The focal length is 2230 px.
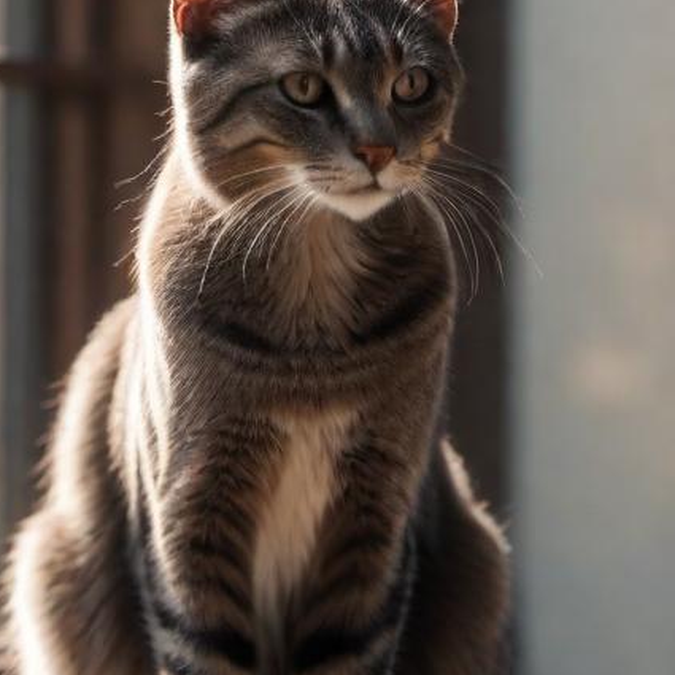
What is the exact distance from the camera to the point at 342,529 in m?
1.84

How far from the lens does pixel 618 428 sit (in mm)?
2713

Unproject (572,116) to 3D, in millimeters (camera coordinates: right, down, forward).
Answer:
(287, -269, 2721)

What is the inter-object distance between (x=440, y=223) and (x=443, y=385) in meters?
0.14

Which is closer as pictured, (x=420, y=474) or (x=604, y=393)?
(x=420, y=474)

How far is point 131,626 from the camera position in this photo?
1955mm

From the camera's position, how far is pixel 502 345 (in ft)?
9.04

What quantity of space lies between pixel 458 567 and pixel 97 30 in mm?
829

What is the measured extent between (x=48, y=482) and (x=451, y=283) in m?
0.60

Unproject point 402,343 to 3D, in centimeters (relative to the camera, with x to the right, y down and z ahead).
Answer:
(5, 1, 182)

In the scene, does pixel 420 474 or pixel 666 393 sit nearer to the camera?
pixel 420 474

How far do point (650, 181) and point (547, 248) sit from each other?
0.50 ft

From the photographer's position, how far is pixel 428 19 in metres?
1.85

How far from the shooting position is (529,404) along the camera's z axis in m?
2.76

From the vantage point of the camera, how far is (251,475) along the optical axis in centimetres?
180

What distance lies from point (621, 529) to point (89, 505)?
901mm

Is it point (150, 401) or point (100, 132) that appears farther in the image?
point (100, 132)

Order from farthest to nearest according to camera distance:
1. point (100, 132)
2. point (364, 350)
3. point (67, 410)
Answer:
point (100, 132) → point (67, 410) → point (364, 350)

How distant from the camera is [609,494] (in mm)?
2719

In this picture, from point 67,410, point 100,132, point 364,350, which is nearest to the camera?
point 364,350

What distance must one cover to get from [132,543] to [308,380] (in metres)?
0.25

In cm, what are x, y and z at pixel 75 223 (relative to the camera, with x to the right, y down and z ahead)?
(-29, -13, 250)

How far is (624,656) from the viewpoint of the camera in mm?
2708
